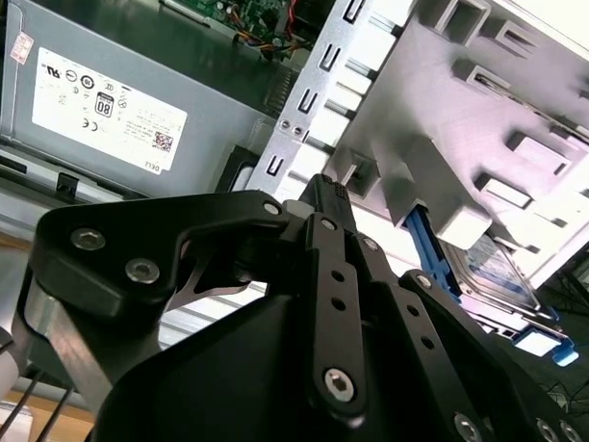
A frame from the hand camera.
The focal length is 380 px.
How far is pixel column 351, row 20 from me, looking through this camera (millimeters)? Answer in JSON. Answer: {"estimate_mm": 162}
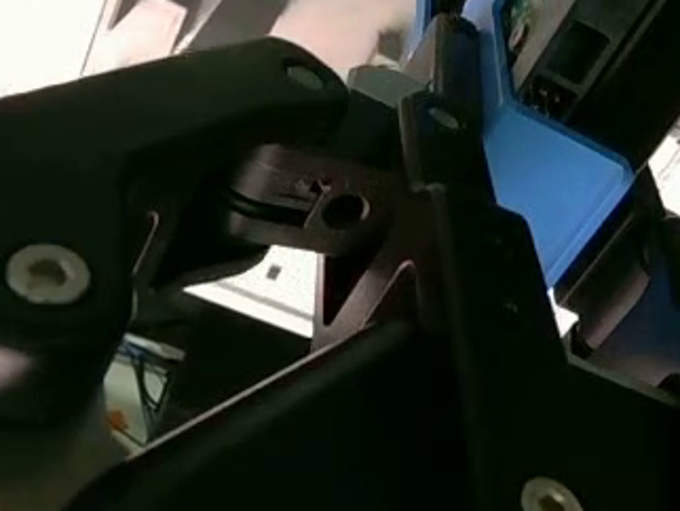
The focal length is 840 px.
How far is pixel column 174, row 499 from me, looking through this camera (millimeters)? Answer in JSON. Answer: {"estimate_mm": 65}
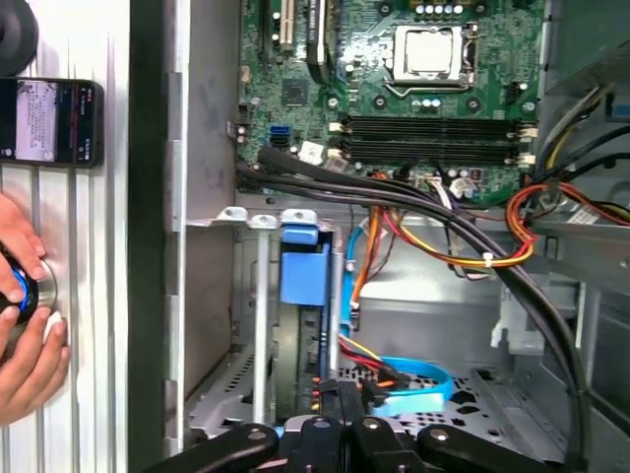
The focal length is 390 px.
How far is pixel column 349, row 73 from me, looking through this camera (millimeters)? Answer in JSON. Answer: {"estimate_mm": 320}
